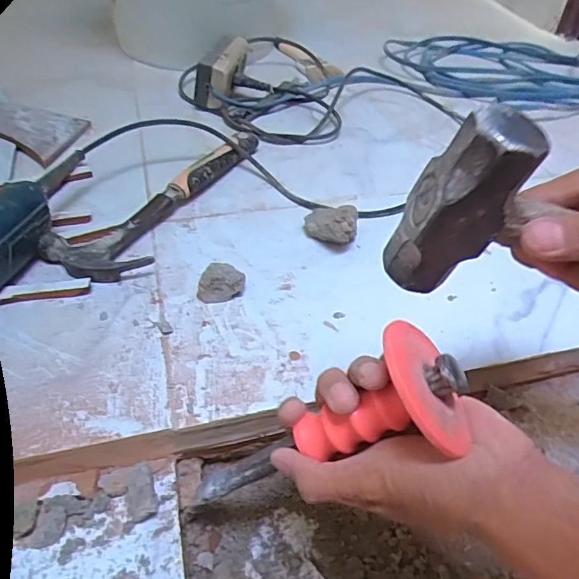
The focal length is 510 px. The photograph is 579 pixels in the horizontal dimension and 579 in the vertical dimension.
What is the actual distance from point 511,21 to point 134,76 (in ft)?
3.41

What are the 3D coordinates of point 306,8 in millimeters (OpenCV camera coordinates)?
(34, -568, 1031)

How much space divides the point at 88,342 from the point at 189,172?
0.23m

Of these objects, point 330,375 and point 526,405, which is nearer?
point 330,375

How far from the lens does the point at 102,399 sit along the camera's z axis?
388 millimetres

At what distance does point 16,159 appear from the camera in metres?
0.60

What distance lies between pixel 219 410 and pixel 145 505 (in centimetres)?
8.1

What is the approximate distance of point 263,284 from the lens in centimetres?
48.6

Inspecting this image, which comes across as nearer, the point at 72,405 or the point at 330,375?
the point at 330,375

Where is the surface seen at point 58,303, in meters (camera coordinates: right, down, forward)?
(-0.204, 0.012, 0.450)

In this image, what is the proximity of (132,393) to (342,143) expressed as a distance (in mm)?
440

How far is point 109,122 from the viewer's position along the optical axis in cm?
70.1

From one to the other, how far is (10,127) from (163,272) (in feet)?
1.02

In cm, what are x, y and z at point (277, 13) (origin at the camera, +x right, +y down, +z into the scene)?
(-2.3, -51.3, 94.8)

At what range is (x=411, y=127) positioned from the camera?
2.390ft

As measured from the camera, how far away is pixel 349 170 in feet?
2.09

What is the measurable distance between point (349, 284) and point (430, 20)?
1.14 meters

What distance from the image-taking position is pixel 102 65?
780 mm

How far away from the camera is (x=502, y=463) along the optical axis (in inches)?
10.36

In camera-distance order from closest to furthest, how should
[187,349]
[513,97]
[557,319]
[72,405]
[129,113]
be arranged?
[72,405] < [187,349] < [557,319] < [129,113] < [513,97]

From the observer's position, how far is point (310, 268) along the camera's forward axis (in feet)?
1.65

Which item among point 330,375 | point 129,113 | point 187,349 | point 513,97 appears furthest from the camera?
point 513,97

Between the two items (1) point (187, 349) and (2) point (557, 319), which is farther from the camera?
(2) point (557, 319)
